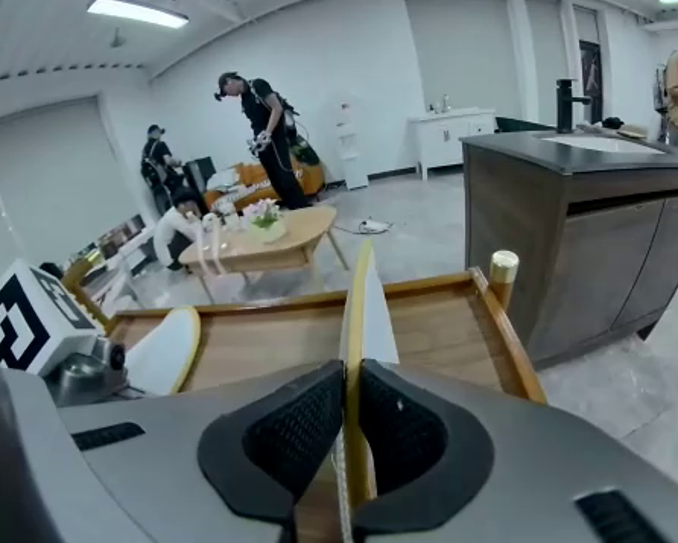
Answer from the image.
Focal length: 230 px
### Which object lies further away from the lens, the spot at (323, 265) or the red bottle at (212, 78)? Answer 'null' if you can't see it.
null

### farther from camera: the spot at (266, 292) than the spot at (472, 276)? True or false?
true

